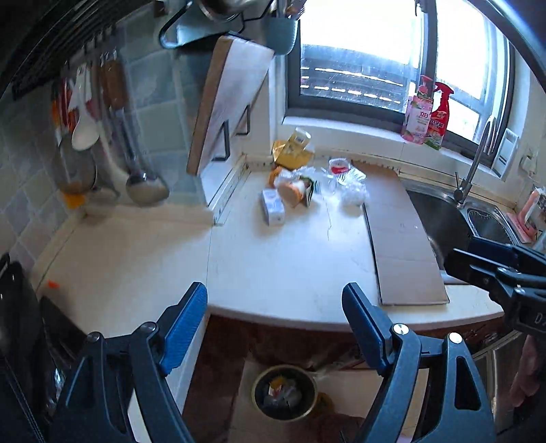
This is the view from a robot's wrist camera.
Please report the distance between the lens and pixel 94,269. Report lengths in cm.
Approx. 36.4 cm.
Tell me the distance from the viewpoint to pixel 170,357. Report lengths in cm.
Approx. 6.6 cm.
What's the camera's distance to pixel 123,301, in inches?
Approx. 12.4 in.
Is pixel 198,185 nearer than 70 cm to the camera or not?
Yes.
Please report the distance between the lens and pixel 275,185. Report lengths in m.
Approx. 0.491 m.
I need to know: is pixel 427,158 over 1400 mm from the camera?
No.
